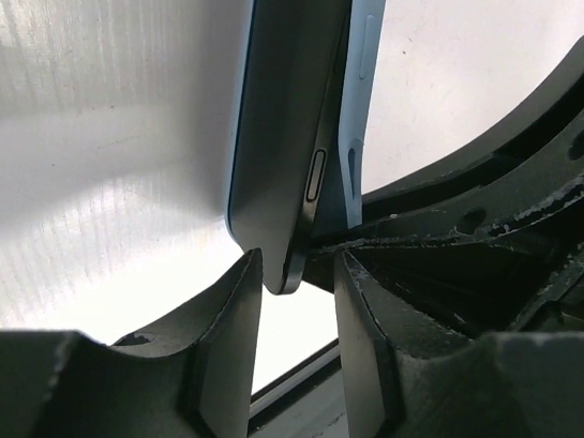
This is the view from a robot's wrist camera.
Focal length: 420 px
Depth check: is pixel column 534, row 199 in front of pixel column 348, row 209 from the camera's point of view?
yes

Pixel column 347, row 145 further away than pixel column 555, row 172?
yes

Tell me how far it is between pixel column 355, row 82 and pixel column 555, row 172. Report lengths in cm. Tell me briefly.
Best guess: 5.7cm.

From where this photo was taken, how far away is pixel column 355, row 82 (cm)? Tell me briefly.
Estimated at 12.0cm.

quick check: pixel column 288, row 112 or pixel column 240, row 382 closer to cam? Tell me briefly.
Pixel column 240, row 382.

